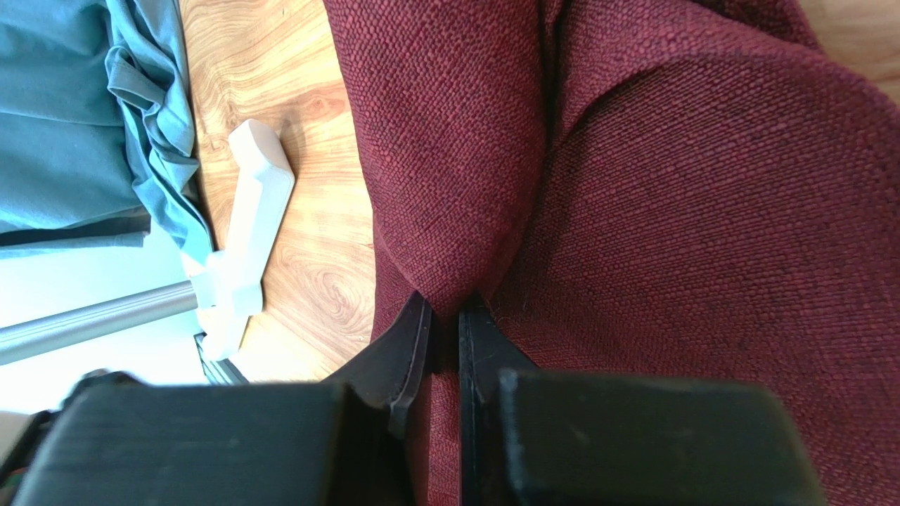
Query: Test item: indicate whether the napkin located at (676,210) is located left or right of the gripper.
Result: right
